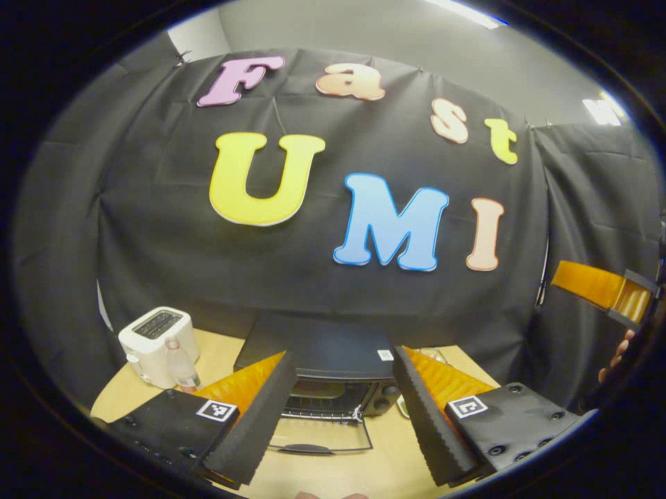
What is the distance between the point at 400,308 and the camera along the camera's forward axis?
71.4cm

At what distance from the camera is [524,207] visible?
710mm

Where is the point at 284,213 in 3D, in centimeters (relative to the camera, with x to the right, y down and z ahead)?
(-14.0, -12.0, 62.4)

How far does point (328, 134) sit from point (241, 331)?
80.9cm

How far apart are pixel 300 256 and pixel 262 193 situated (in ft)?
0.816

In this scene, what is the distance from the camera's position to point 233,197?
60.0 centimetres

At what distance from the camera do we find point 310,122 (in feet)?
2.005

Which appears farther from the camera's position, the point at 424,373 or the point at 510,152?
the point at 510,152

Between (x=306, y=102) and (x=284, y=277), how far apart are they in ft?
2.222

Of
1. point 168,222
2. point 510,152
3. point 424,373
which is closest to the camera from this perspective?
point 424,373

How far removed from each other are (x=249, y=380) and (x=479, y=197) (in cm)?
91.4

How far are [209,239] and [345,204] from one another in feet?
1.435

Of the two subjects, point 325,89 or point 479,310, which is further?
point 479,310

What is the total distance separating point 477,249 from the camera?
71.8cm

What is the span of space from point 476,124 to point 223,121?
3.296ft

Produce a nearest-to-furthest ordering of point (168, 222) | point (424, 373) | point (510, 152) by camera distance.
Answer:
point (424, 373)
point (168, 222)
point (510, 152)

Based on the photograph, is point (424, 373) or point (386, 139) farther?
point (386, 139)

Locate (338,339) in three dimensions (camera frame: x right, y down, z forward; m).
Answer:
(0.013, 0.246, 0.491)

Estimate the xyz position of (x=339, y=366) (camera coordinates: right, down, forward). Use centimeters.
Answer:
(1.2, 25.7, 37.2)

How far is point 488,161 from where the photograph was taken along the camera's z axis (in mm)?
684

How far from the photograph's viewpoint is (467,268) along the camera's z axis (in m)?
0.724

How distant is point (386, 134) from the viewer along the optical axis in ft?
2.091

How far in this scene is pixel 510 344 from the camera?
0.618 m
